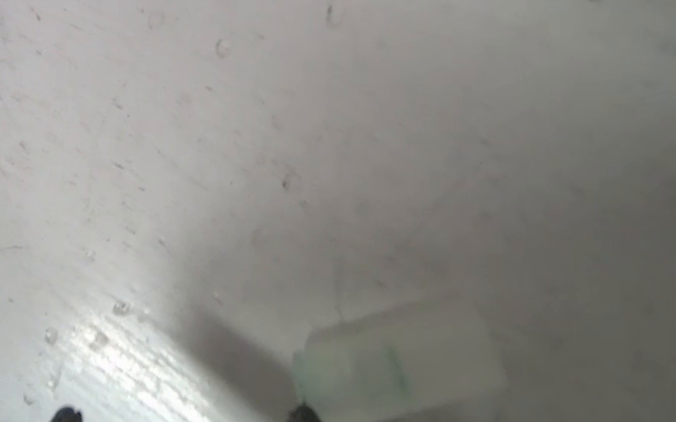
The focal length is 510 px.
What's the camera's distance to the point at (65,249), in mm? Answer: I'd say 114 mm.
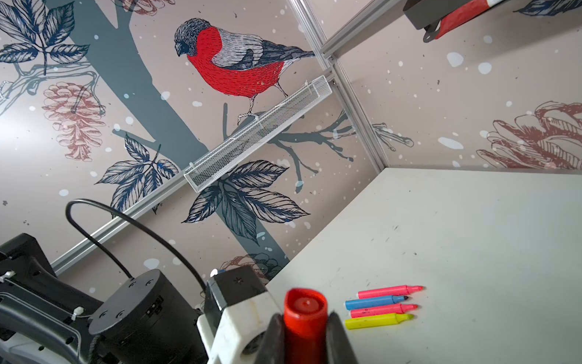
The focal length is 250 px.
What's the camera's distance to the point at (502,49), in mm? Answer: I'd say 435 mm.
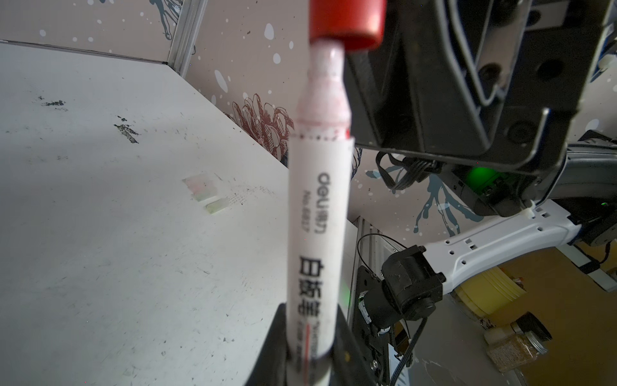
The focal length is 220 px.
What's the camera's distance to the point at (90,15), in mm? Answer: I'd say 452 mm.
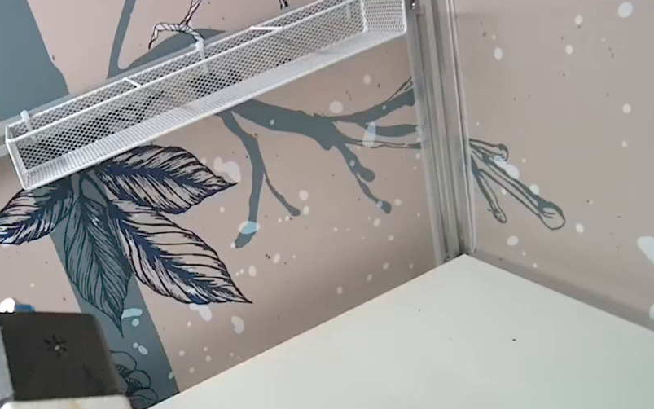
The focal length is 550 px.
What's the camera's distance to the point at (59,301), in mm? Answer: I'd say 640 mm.
